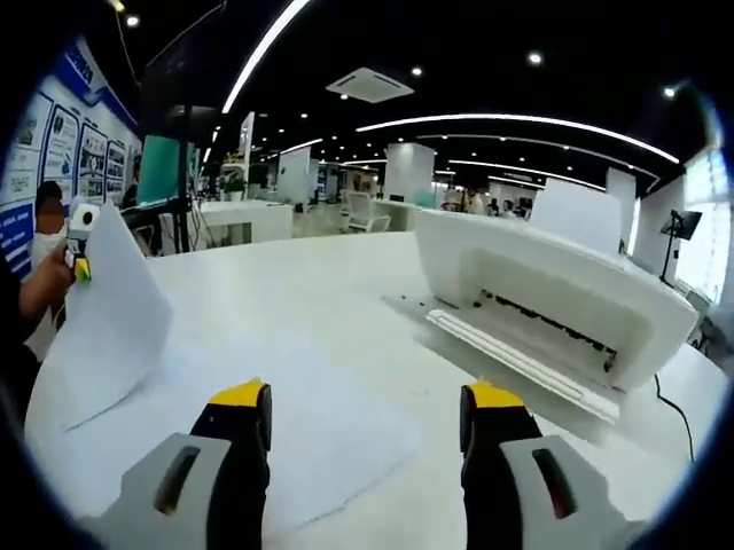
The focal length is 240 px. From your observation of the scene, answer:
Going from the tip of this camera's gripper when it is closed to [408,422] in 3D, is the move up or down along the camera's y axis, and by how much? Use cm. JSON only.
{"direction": "down", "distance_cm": 6.0}

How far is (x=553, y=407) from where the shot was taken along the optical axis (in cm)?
16.3

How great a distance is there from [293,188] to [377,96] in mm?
2013

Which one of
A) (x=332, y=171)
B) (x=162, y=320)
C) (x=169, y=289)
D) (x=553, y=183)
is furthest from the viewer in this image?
(x=332, y=171)

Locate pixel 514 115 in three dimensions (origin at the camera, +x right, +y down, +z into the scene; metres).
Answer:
(2.293, -2.532, 2.556)

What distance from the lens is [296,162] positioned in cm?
239.4

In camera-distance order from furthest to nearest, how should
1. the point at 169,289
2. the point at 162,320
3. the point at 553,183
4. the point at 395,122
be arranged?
the point at 395,122
the point at 553,183
the point at 169,289
the point at 162,320

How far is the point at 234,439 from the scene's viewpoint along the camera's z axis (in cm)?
6.0

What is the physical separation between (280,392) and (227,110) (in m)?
5.081

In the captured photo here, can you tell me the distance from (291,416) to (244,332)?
0.136m

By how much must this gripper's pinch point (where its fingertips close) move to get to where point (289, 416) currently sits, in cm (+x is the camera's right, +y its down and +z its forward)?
(-7.1, 5.3, 3.4)

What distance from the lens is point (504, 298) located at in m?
0.322

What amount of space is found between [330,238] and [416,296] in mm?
446

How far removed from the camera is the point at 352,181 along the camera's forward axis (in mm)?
5205

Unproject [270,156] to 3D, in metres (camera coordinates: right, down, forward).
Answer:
(-2.200, -2.819, 4.737)

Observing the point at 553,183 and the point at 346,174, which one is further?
the point at 346,174

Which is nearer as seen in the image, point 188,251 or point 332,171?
point 188,251

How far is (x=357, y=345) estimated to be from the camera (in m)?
0.263

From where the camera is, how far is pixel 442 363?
0.240m

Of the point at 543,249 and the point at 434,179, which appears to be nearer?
the point at 543,249

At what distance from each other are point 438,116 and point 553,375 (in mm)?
4638

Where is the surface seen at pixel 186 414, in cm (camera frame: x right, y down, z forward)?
(-14.7, 11.1, 13.3)

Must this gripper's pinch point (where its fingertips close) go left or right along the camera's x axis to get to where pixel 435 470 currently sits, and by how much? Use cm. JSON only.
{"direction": "right", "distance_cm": 3.7}

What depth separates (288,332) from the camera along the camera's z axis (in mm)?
271

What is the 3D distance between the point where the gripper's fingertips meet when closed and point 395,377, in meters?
0.100

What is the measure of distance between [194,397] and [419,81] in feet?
12.372

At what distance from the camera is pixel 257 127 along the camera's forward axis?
14.258 feet
